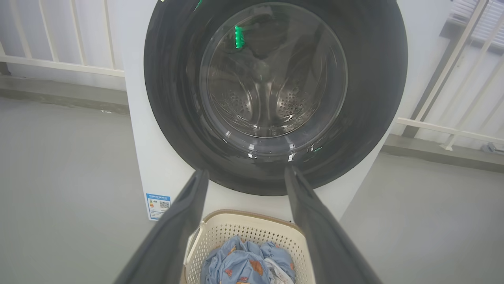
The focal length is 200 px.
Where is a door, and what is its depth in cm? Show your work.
Pixel: (177, 98)
Opposite edges: (148, 98), (401, 98)
Apparent size = 401 - 148 = 253 px
Actual size ≈ 46.4 cm
Distance = focal length × actual size / apparent size = 200 × 46.4 / 253 = 36.7 cm
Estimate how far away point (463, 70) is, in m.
1.097
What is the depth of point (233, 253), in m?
0.456
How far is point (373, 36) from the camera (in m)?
0.304
